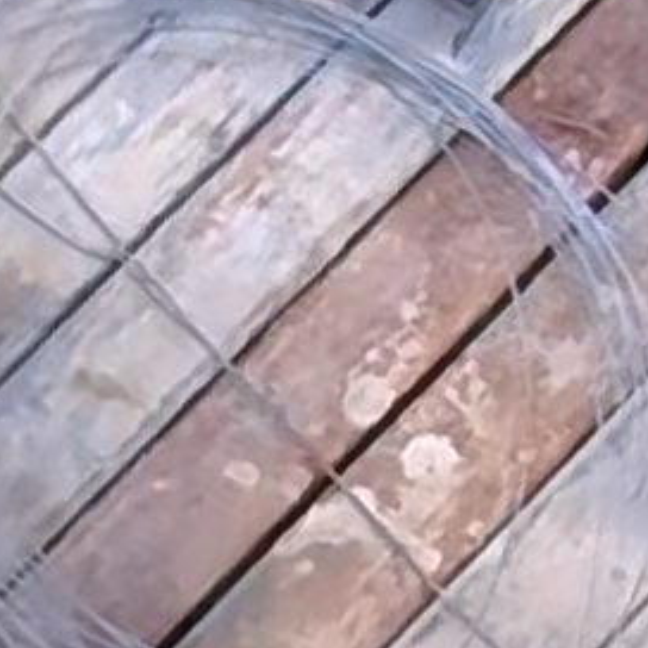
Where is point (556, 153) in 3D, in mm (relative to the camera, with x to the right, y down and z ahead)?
(127, -93, 790)

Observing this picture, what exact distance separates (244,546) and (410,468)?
0.097 m

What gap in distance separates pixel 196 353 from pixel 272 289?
0.175 feet

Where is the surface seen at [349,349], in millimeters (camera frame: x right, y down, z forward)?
(14, 13, 793)

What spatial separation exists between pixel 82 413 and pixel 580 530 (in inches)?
10.65

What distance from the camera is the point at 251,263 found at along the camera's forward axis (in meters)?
0.795

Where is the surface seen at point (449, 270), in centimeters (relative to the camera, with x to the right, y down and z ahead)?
(6.8, -2.9, 79.2)

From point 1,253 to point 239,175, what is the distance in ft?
0.447

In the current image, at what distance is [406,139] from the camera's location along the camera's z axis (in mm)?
792

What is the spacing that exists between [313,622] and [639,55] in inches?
13.93

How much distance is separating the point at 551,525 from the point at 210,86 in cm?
29.9

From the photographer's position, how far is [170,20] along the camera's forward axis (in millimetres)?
805

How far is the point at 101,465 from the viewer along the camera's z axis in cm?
79.0

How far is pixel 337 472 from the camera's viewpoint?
2.585 feet

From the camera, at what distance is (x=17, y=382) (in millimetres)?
795

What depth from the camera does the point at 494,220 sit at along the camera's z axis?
79.3 cm

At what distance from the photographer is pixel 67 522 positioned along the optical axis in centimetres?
78.8

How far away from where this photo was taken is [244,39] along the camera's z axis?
0.803 meters
